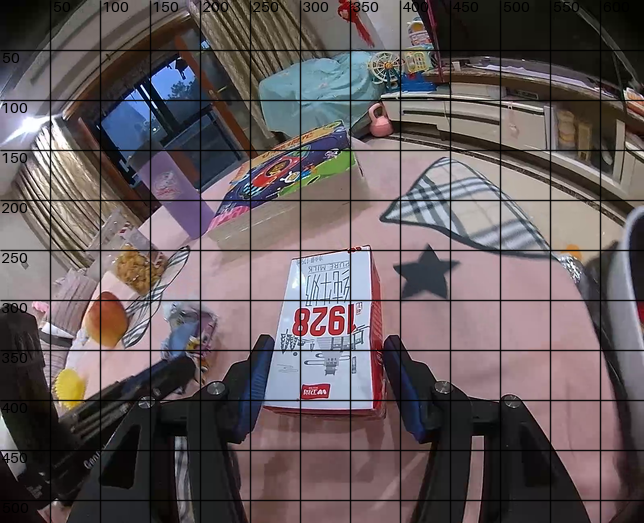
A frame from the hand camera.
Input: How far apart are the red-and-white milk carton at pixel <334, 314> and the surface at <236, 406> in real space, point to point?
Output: roughly 58 mm
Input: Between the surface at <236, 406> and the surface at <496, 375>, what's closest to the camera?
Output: the surface at <236, 406>
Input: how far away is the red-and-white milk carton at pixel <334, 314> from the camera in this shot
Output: roughly 110 mm
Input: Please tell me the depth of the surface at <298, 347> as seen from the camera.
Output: roughly 104 mm
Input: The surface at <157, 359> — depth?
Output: roughly 213 mm
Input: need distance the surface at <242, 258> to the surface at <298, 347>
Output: roughly 180 mm
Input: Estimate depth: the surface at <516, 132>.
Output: roughly 716 mm
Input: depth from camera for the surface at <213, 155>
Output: roughly 3080 mm
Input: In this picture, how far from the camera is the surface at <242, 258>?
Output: roughly 258 mm
